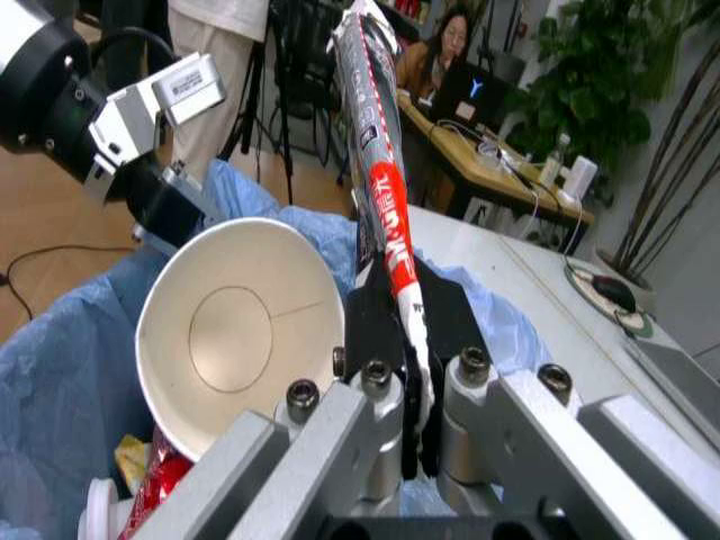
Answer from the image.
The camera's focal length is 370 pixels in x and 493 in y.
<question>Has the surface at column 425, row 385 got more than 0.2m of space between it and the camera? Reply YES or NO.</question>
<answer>NO.</answer>
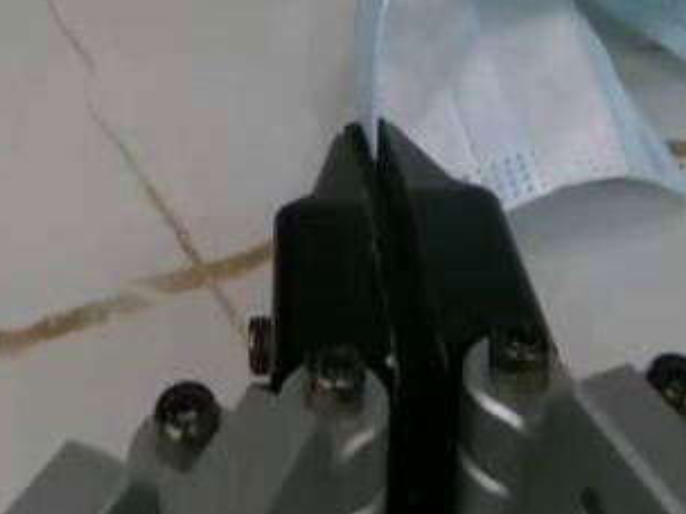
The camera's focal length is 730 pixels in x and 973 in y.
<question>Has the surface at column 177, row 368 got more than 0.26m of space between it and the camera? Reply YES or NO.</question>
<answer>NO.</answer>
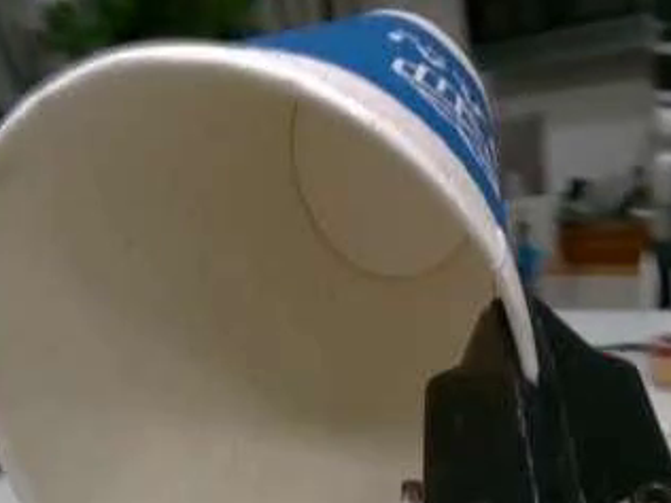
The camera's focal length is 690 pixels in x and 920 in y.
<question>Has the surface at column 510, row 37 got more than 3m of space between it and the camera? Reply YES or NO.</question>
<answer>NO.</answer>
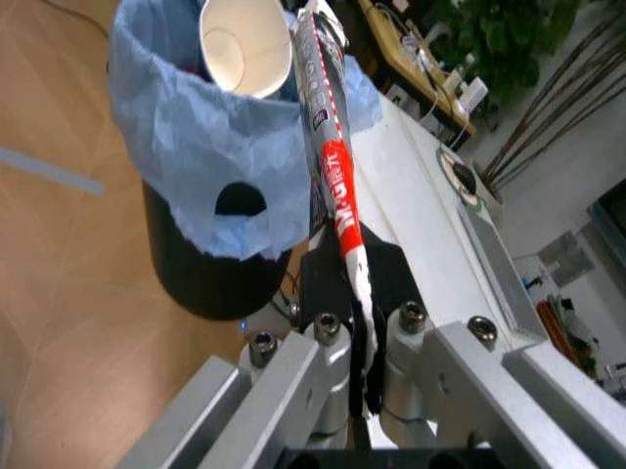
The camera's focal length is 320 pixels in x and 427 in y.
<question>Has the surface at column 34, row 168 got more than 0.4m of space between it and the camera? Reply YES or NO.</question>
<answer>YES.</answer>
